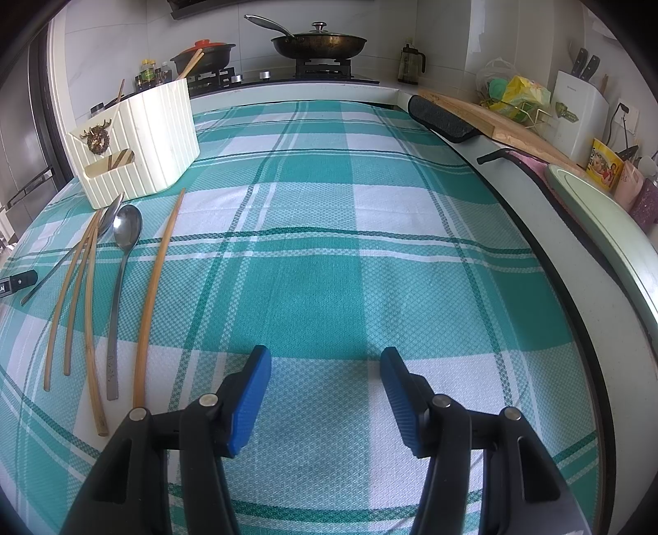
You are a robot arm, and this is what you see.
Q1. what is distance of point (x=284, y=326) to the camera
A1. 13.4 cm

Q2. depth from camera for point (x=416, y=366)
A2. 11.9 cm

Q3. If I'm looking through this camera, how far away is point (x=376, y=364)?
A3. 12.1 cm

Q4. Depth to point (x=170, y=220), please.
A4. 19.6 cm

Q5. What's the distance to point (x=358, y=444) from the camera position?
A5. 9.6 cm

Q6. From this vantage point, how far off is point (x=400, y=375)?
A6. 9.1 cm

